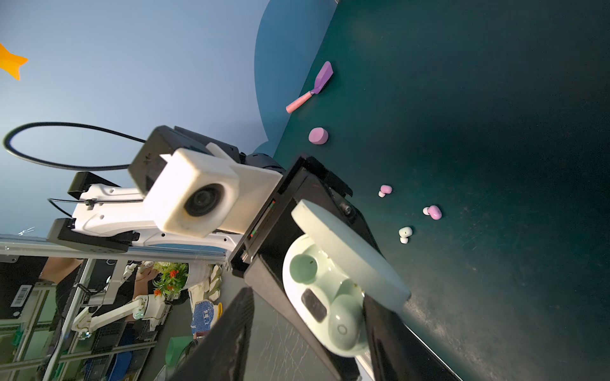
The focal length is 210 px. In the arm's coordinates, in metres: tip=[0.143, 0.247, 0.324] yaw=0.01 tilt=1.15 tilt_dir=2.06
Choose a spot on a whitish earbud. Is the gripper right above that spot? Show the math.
Whitish earbud: at (405, 233)
Spot straight below the gripper: (327, 295)
Error right in the picture ≈ -0.065 m (as if seen from straight overhead; perspective puts the point's pixel right of the landing spot)
Error up in the picture ≈ 0.083 m
Picture right, in the arm's axes = (cos(yaw), sin(yaw)) = (cos(0.01), sin(0.01)) = (1.000, 0.010)
Picture up, in the arm's axes = (-sin(yaw), cos(yaw)) = (-0.010, 1.000)
Move = error right × picture right + error up × picture up = -0.065 × (1.000, 0.010) + 0.083 × (-0.010, 1.000) = (-0.066, 0.082) m
Target = tip + move = (0.143, 0.247) + (-0.066, 0.082) = (0.077, 0.329) m
Distance to move = √((-0.066)² + 0.082²) = 0.105 m
Lined up (within 0.02 m)? 0.105 ≥ 0.02, so no
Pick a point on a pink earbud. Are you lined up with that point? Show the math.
Pink earbud: at (385, 190)
Spot straight below the gripper: (327, 295)
Error right in the picture ≈ -0.085 m (as if seen from straight overhead; perspective puts the point's pixel right of the landing spot)
Error up in the picture ≈ 0.162 m
Picture right, in the arm's axes = (cos(yaw), sin(yaw)) = (cos(0.01), sin(0.01)) = (1.000, 0.010)
Picture up, in the arm's axes = (-sin(yaw), cos(yaw)) = (-0.010, 1.000)
Move = error right × picture right + error up × picture up = -0.085 × (1.000, 0.010) + 0.162 × (-0.010, 1.000) = (-0.087, 0.161) m
Target = tip + move = (0.143, 0.247) + (-0.087, 0.161) = (0.056, 0.408) m
Distance to move = √((-0.087)² + 0.161²) = 0.183 m
Lined up (within 0.02 m)? 0.183 ≥ 0.02, so no
